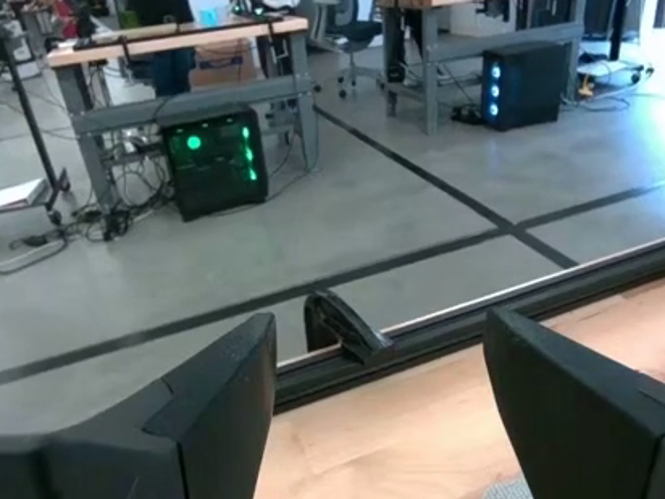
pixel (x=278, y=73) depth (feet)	9.4
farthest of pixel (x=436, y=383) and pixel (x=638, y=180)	pixel (x=638, y=180)
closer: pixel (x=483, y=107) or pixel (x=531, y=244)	pixel (x=531, y=244)
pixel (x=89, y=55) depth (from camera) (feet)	7.7
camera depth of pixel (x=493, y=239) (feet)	7.0
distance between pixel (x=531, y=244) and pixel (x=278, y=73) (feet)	5.4
